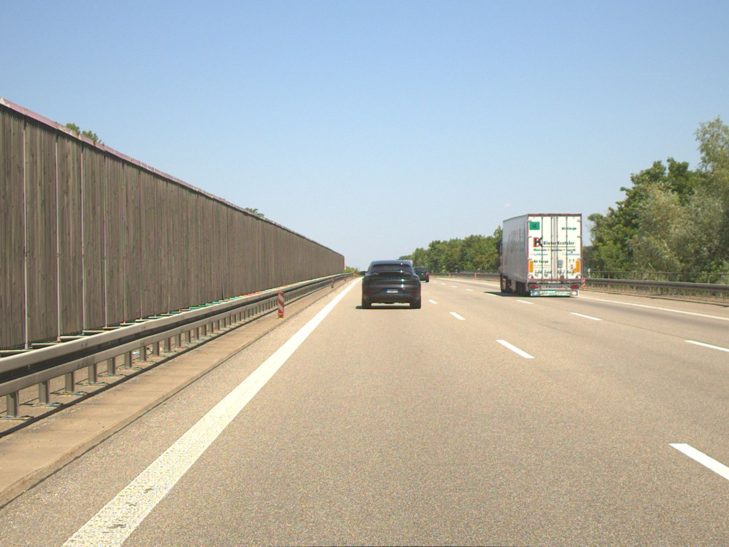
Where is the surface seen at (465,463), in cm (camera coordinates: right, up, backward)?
(79, -148, -1219)

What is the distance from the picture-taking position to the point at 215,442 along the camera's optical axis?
13.2 meters

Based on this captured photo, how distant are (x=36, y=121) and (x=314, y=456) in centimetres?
861

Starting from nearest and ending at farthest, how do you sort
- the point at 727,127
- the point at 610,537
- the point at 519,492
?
the point at 610,537 < the point at 519,492 < the point at 727,127

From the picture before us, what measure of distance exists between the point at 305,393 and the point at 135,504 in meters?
8.55

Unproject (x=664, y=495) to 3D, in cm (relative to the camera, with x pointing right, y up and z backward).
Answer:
(202, -148, -1047)

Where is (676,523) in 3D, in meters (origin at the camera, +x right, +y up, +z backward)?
(1.87, -1.49, -9.34)

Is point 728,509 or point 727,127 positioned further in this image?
point 727,127

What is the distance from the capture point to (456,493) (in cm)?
1050

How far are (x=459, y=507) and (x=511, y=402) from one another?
7829 mm

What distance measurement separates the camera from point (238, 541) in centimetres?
858

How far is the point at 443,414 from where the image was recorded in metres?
16.2

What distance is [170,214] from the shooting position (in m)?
31.9

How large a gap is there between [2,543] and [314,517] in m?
1.91

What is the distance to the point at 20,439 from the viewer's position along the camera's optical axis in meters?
12.7

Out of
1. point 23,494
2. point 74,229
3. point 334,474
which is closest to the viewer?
point 23,494

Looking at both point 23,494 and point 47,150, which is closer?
point 23,494

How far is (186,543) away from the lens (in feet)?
27.9

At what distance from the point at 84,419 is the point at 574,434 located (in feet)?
14.8

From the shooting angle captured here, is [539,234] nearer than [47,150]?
No

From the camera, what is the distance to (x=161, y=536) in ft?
28.6

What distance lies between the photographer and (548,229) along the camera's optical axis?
72.5m

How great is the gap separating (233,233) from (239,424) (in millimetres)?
30537
